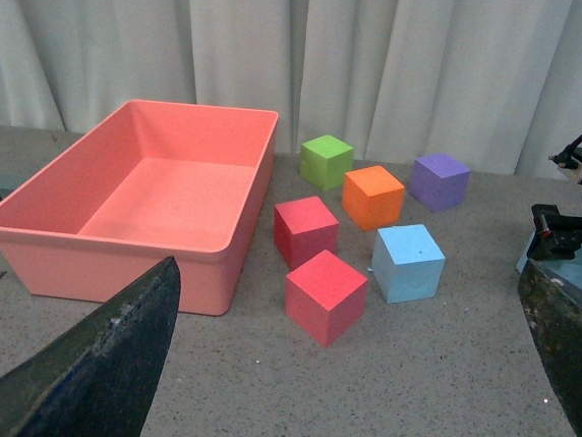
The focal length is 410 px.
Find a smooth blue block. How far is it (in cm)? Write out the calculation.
Position in the image: (407, 258)
Edges: (403, 226), (413, 300)
Span in pixels = sqrt((413 - 403)**2 + (300 - 226)**2) = 75 px
Real span ~ 8.3 cm
Distance = focal length * real span / span in pixels = 410 * 8.3 / 75 = 45.4 cm
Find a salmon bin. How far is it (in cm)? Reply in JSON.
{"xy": [165, 179], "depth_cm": 63.8}
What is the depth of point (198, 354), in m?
0.387
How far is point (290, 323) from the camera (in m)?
0.423
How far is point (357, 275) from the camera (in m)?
0.408
